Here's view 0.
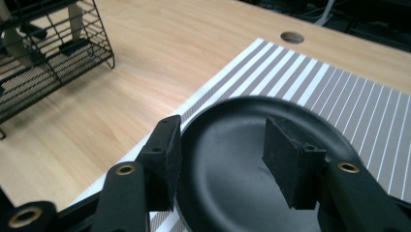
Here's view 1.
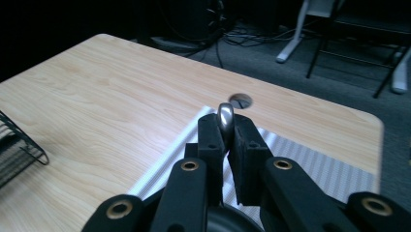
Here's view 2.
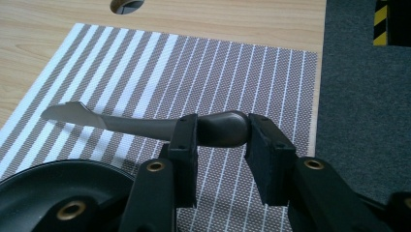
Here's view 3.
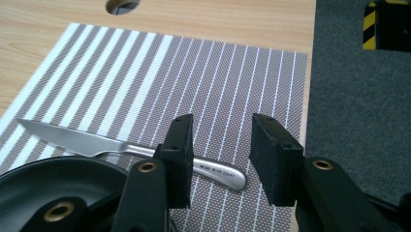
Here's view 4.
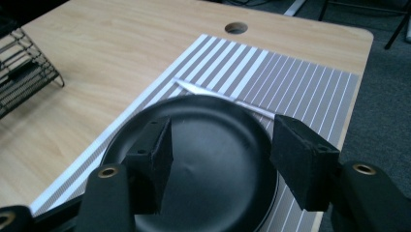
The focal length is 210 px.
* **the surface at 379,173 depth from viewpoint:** 6.0 cm
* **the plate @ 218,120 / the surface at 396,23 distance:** 183.3 cm
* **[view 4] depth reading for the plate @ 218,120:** 29.8 cm
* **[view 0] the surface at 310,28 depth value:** 47.3 cm
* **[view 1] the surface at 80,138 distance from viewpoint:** 38.8 cm
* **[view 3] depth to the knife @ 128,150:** 19.3 cm
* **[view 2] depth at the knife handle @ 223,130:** 10.1 cm
